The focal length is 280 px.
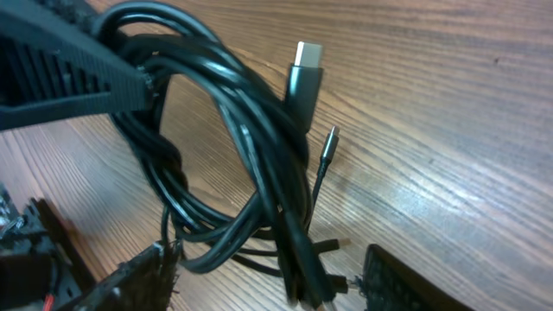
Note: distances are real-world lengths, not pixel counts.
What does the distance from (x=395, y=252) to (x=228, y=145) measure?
0.210 metres

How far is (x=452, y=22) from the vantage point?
26.0 centimetres

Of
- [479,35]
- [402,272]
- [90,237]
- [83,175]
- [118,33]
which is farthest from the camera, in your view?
[83,175]

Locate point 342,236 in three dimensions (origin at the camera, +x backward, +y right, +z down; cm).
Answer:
(-25.8, 6.3, 7.6)

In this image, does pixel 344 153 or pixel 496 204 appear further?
pixel 344 153

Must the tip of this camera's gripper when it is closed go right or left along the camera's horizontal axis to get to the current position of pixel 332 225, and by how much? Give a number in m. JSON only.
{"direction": "right", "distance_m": 0.055}

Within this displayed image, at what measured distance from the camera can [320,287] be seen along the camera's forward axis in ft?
0.311

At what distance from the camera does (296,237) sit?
9.5 cm

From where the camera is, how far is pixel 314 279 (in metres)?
0.095

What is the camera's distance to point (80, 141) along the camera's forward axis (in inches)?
18.71

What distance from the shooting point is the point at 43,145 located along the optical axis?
524 mm

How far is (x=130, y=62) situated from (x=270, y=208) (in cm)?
8.3

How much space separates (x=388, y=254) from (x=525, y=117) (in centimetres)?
22.2

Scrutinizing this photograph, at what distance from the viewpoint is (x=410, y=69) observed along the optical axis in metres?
0.267

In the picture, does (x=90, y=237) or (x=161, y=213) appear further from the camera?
(x=90, y=237)

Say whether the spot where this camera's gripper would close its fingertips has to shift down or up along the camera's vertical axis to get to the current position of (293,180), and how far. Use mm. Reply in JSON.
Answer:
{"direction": "up", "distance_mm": 25}

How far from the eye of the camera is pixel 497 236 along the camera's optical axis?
0.690ft

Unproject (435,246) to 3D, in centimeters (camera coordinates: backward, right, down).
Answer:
(-22.5, 13.1, 7.5)

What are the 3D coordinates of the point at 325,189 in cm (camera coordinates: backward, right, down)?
(-27.5, 5.0, 3.5)

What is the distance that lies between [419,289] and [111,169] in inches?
17.94

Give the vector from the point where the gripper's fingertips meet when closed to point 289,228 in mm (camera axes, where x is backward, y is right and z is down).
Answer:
(-2, 5, -9)

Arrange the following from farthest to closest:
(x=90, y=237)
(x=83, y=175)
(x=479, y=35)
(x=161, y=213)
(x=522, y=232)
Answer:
(x=83, y=175) > (x=90, y=237) > (x=161, y=213) > (x=479, y=35) > (x=522, y=232)

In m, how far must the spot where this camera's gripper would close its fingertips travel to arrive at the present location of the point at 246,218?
0.019

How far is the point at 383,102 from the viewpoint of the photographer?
0.888 ft

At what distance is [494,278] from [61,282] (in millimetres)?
485

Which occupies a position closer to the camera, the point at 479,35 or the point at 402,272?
the point at 402,272

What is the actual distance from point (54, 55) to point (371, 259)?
0.136 m
